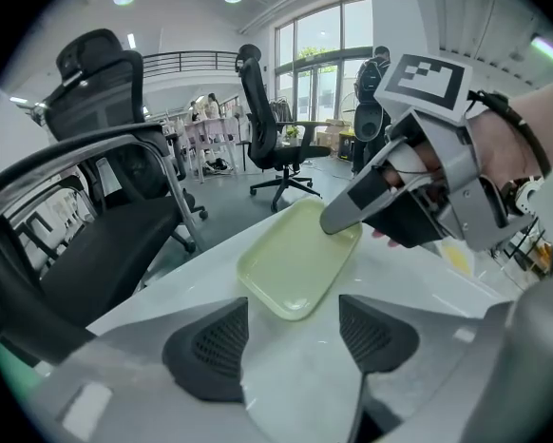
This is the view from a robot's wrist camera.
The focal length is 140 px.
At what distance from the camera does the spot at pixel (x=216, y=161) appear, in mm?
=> It's about 2100 mm away.
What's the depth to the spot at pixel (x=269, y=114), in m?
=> Approximately 0.737 m.
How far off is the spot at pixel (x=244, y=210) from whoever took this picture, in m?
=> Approximately 1.116 m.
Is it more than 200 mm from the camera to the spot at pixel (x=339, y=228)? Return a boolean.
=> false
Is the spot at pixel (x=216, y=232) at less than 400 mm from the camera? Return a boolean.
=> false
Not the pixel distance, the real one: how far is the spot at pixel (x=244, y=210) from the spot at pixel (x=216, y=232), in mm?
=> roughly 294 mm
